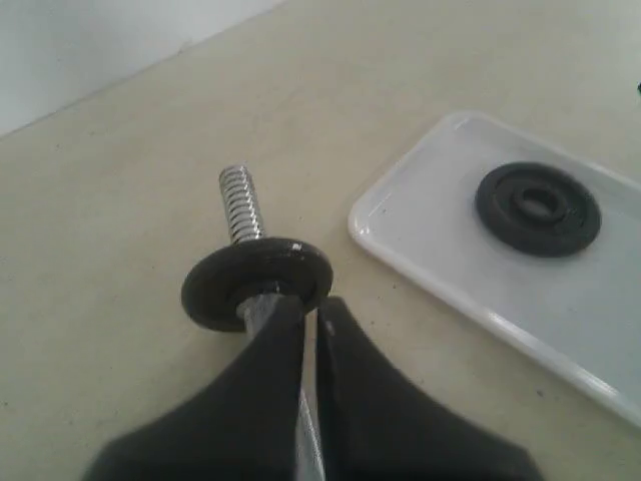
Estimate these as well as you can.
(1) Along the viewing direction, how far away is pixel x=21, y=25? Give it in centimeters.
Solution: About 41.8 cm from the camera.
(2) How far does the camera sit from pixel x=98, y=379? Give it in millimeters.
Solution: Approximately 320 mm.
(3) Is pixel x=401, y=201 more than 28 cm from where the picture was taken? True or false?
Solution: True
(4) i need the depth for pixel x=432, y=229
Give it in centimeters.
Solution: Roughly 38.3 cm from the viewpoint.
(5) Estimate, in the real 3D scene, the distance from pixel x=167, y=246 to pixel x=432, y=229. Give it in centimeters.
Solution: roughly 20.6 cm
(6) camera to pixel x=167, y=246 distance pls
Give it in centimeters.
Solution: About 38.5 cm.
